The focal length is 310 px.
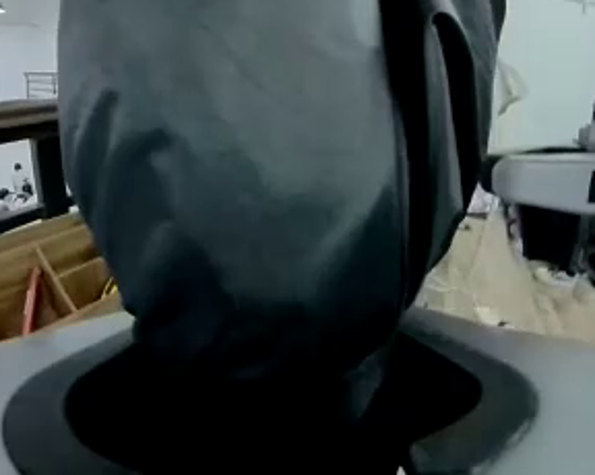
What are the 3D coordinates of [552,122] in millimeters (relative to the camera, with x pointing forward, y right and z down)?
(2534, 2614, -998)

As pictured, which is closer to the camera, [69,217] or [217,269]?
[217,269]

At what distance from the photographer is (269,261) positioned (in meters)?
0.080

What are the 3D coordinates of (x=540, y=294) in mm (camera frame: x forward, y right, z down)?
(1774, 1524, 435)

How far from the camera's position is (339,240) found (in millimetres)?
80

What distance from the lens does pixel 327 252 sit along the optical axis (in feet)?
0.265

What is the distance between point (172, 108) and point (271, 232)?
3.8 centimetres

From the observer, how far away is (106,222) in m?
0.083

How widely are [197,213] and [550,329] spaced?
2.118 metres

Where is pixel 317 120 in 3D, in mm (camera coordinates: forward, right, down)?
(69, 5, -27)

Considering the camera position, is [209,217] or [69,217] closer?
[209,217]

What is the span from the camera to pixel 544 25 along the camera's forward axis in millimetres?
2114

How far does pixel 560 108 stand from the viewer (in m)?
2.436

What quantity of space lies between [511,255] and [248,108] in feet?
8.561

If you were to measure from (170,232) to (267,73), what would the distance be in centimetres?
4.7

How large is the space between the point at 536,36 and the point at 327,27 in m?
3.637

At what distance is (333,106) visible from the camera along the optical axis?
69 mm

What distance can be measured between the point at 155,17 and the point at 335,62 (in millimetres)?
46

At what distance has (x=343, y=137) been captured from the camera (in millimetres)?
72

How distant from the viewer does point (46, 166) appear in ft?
1.792
